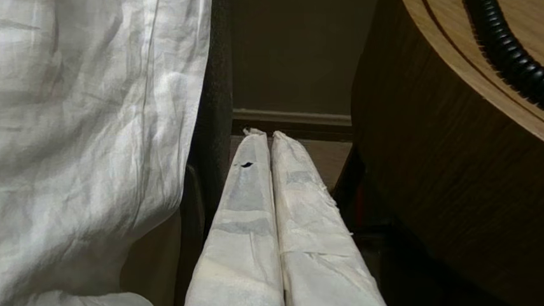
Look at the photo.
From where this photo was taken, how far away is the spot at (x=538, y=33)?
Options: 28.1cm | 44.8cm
28.1cm
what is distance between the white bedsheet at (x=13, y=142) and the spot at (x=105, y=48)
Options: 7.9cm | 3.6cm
7.9cm
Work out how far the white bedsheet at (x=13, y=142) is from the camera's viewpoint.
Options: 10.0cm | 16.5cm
16.5cm
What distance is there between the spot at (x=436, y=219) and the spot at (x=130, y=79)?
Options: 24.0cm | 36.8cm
24.0cm
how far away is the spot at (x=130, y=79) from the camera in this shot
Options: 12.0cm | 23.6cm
23.6cm
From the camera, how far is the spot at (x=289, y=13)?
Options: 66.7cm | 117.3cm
66.7cm
